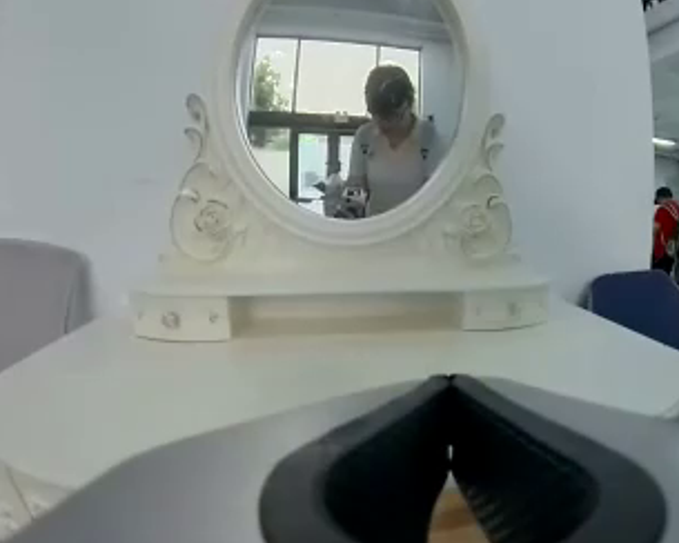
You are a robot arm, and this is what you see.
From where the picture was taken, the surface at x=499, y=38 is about 52.8 cm away.
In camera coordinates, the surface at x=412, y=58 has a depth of 57.0 cm.
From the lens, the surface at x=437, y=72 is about 56.9 cm away.
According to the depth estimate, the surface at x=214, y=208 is 59.2 cm from the camera.
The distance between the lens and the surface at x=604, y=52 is 54.0 cm.
